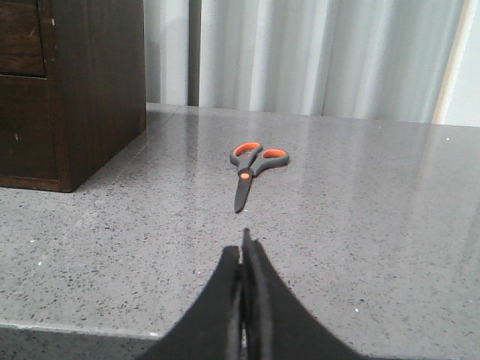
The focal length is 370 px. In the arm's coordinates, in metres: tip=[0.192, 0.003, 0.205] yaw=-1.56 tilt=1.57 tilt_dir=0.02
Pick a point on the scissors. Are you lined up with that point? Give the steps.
Scissors: pixel (249, 169)
Spot straight below the gripper: below the picture
Gap right in the picture: about 0.011 m
Gap up in the picture: about 0.332 m
Picture right, in the arm's axes = (cos(yaw), sin(yaw)) = (cos(-1.56), sin(-1.56)) = (0.011, -1.000)
Picture up, in the arm's axes = (-sin(yaw), cos(yaw)) = (1.000, 0.011)
Move = gap right * picture right + gap up * picture up = 0.011 * (0.011, -1.000) + 0.332 * (1.000, 0.011) = (0.332, -0.007) m
New position = tip + move = (0.192, 0.003) + (0.332, -0.007) = (0.524, -0.004) m
Length of the move = sqrt(0.332^2 + (-0.007)^2) = 0.332 m
Lined up (within 0.02 m)? 0.332 >= 0.02, so no
